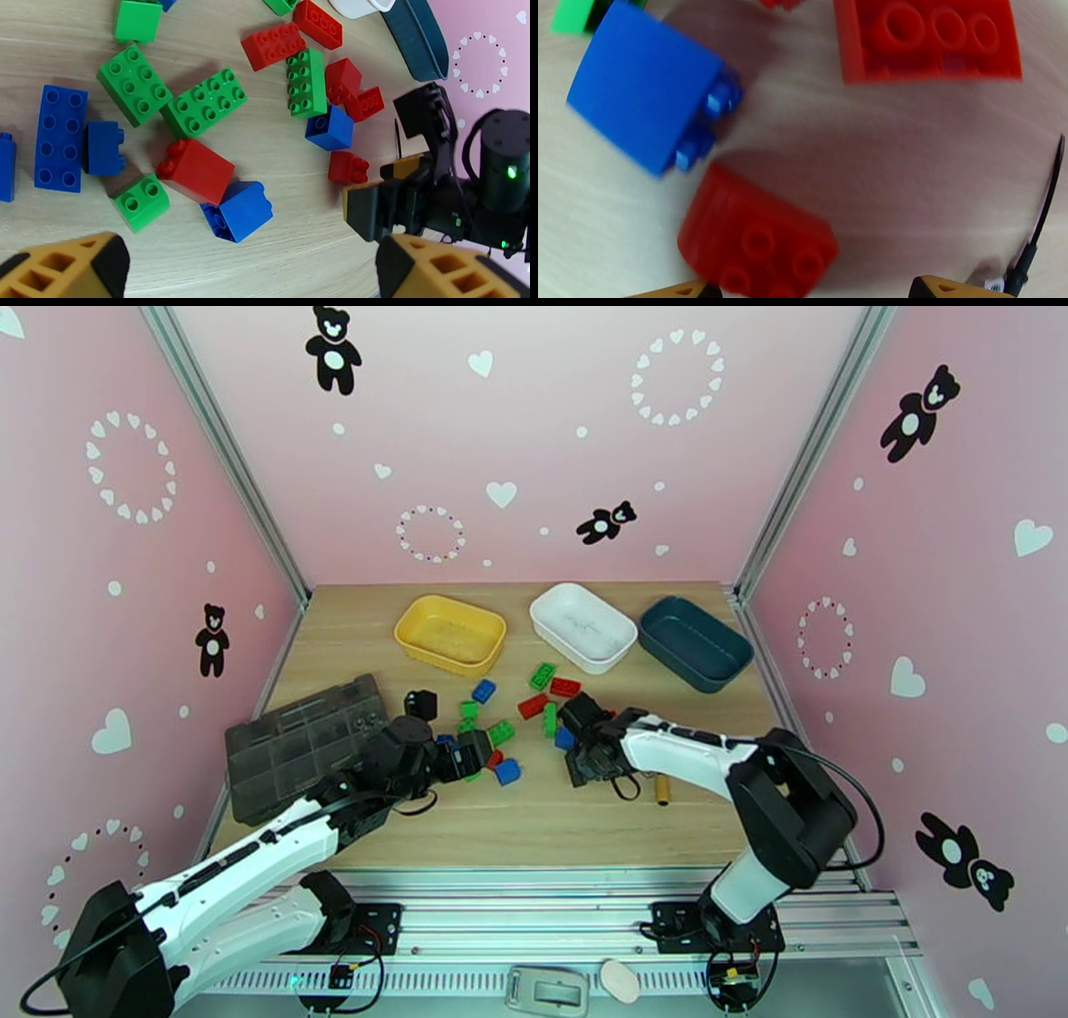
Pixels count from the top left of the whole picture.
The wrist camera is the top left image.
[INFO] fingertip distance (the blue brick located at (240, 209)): 11.3 centimeters
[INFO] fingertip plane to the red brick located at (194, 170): 9.1 centimeters
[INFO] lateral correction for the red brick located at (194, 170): Left
